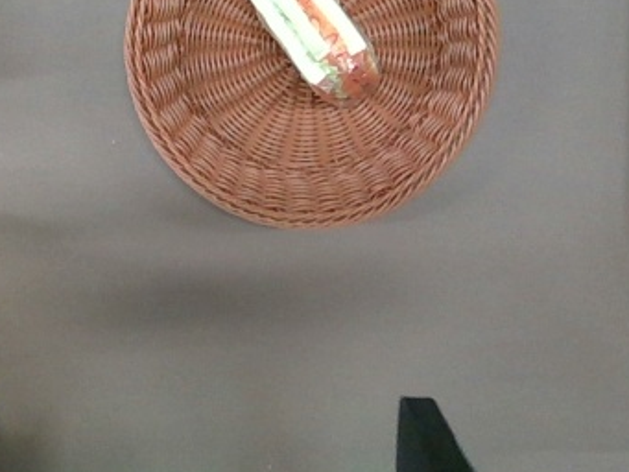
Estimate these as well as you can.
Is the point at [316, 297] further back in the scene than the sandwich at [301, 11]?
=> Yes.
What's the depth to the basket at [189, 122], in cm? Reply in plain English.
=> Around 60.0 centimetres.
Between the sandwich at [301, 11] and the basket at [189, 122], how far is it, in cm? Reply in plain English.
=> Just about 15.1 centimetres.
